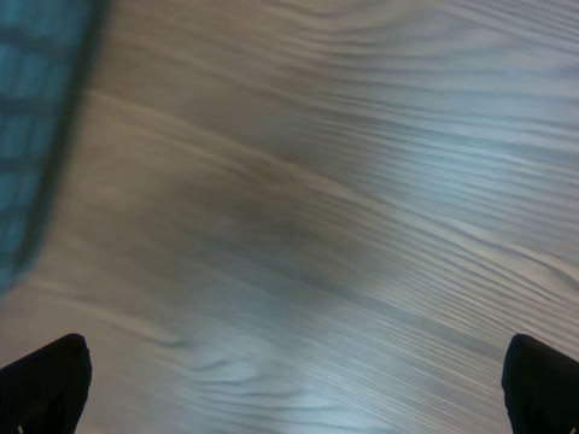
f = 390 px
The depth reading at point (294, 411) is 310 millimetres.
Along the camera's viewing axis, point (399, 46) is 255 millimetres out.
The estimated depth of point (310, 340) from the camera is 298 millimetres.
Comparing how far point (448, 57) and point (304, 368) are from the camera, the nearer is point (448, 57).
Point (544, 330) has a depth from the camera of 270 millimetres.
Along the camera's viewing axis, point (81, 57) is 272 millimetres out.
